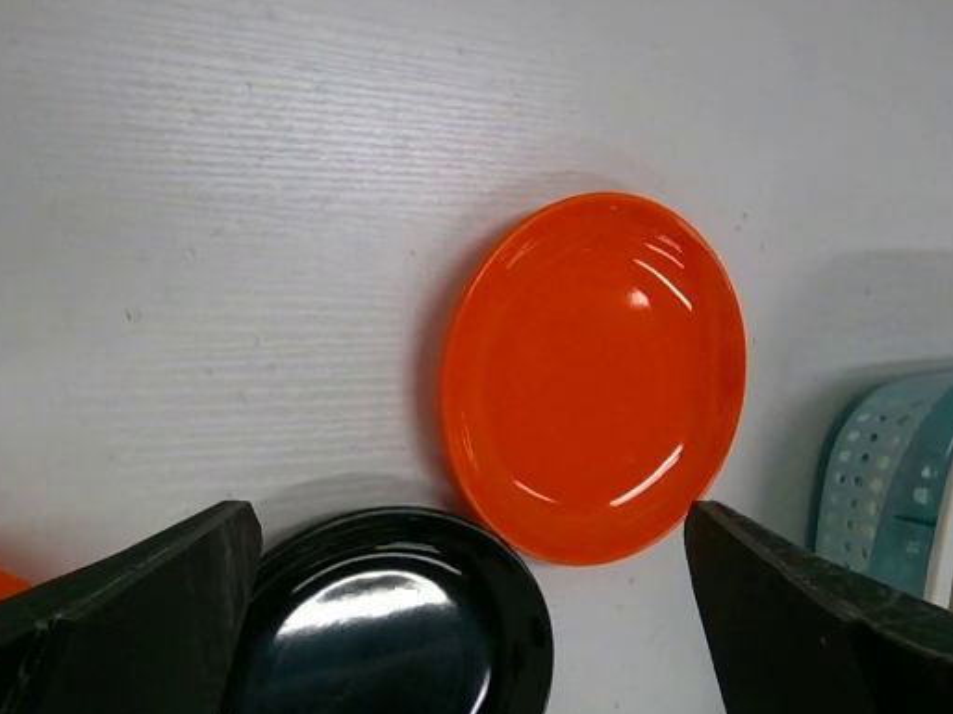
<question>What is the depth gap between the gripper fingertips and the perforated plastic bin located at (896,473), along the approach direction only?
A. 29cm
B. 18cm
C. 6cm
D. 11cm</question>
<answer>D</answer>
<question>left or right for the glossy black plate located at (386,696)
A. right
B. left</question>
<answer>B</answer>
<question>How far to the side of the end effector does the perforated plastic bin located at (896,473) lie?
A. left by 18cm
B. right by 18cm</question>
<answer>B</answer>
<question>How much distance separates the camera from the glossy black plate located at (386,696)?
A. 28cm
B. 15cm</question>
<answer>A</answer>
